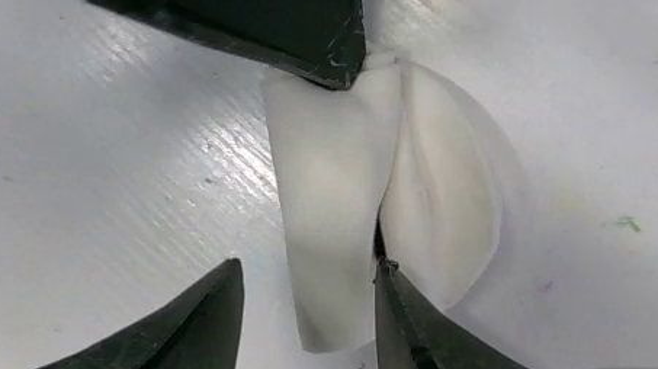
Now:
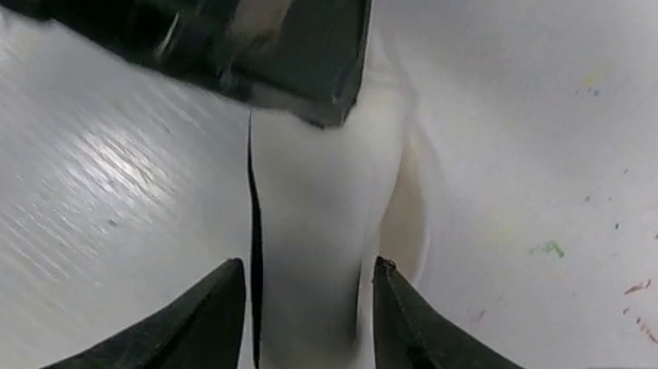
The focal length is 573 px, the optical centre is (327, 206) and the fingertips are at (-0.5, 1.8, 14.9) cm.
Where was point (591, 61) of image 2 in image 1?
out of view
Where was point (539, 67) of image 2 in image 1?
[615, 38]
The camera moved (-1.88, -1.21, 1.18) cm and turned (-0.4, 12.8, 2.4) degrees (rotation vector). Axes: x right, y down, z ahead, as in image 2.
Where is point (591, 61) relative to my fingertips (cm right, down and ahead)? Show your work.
Match in image 1: out of view, so can't triangulate
Estimated depth ≈ 16.5 cm
Right of the camera = (x − centre x) × depth / focal length = (591 − 327) × 16.5 / 573 = 7.6 cm
Down from the camera = (y − centre y) × depth / focal length = (61 − 206) × 16.5 / 573 = -4.2 cm
Offset = (right, down, depth) − fingertips = (7.6, -4.2, 16.5) − (-0.5, 1.8, 14.9) = (8.1, -6.0, 1.6) cm
Between the fingers? no
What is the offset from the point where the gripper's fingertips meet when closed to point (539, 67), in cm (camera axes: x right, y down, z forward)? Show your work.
Match in image 1: (615, 38)
Lens distortion: small
Corrected for the turn = (615, 38) rotated by (0.4, -12.8, -2.4) degrees = (463, 39)
Parallax in x = 463 − 539 = -76 px
Pixels from centre = 463 − 327 = 136 px
Depth = (focal length × move right − pixels from centre × move ahead) / parallax = (573 × (-1.88) − 136 × 1.18) / (-76) = (-1077.24 − 160.48) / (-76) = -1237.72 / (-76) = 16.3 cm
Right of the camera = (x − centre x) × depth / focal length = (539 − 327) × 16.3 / 573 = 6.0 cm
Down from the camera = (y − centre y) × depth / focal length = (67 − 206) × 16.3 / 573 = -4.0 cm
Offset = (right, down, depth) − fingertips = (6.0, -4.0, 16.3) − (-0.5, 1.8, 14.9) = (6.5, -5.8, 1.4) cm
Between the fingers? no
